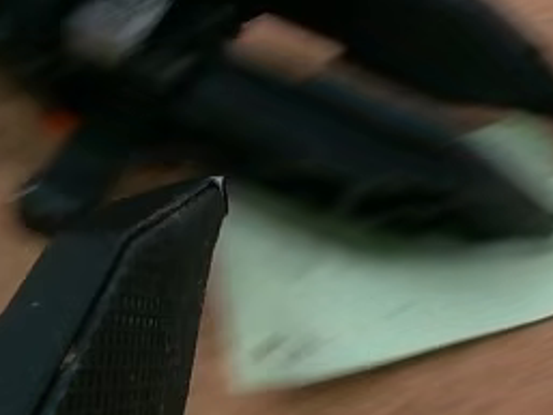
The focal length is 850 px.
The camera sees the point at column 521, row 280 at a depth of 15.0 centimeters.
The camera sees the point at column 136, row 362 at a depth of 7.8 centimeters.
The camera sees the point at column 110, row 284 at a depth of 7.4 centimeters.
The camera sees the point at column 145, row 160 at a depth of 15.9 centimeters.
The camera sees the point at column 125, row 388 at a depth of 7.6 centimeters.
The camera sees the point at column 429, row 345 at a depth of 14.5 centimeters.
